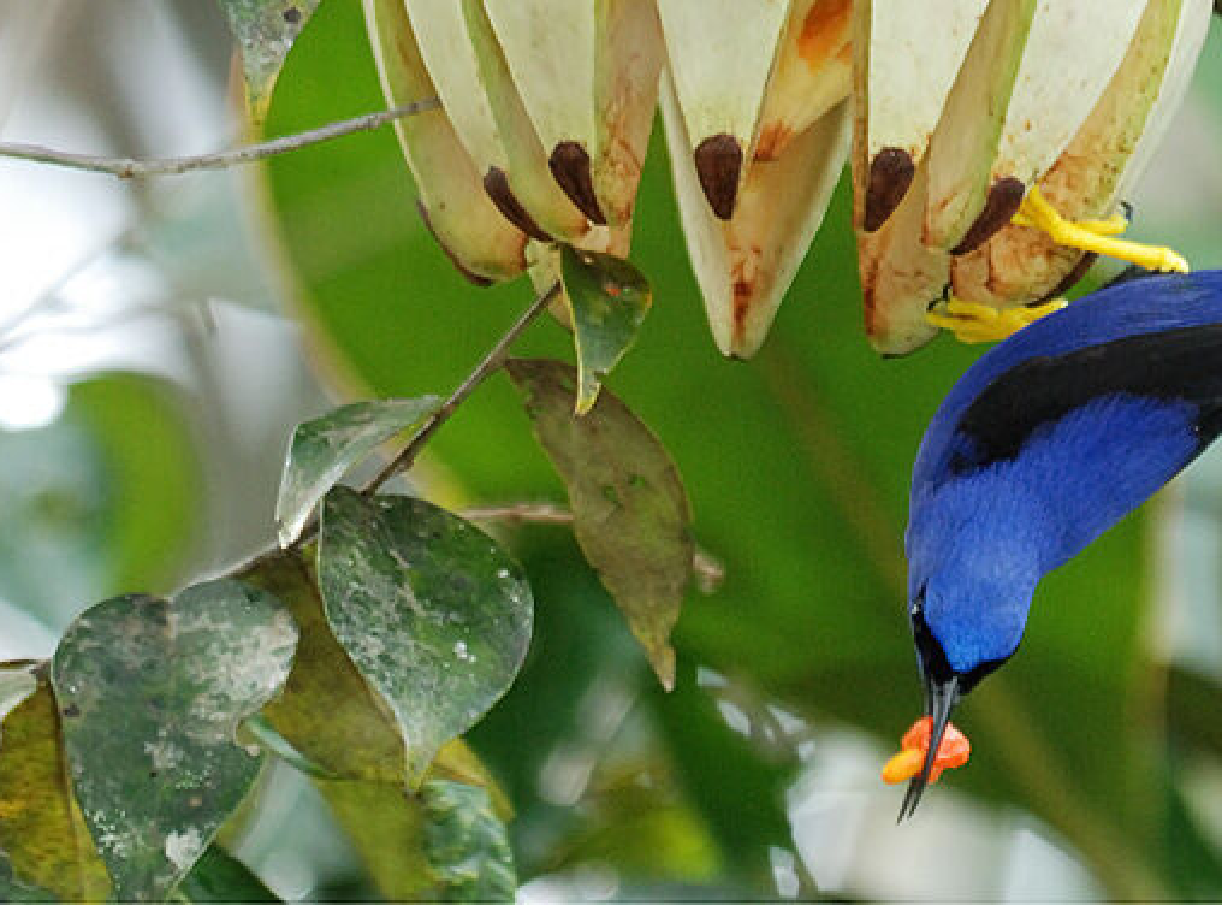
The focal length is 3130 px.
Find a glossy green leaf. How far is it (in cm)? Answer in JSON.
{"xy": [734, 463], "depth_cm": 54.0}
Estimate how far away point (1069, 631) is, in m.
0.531
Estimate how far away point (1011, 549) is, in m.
0.401
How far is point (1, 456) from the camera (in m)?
0.676
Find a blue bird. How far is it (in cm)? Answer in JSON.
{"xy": [1098, 432], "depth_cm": 40.7}
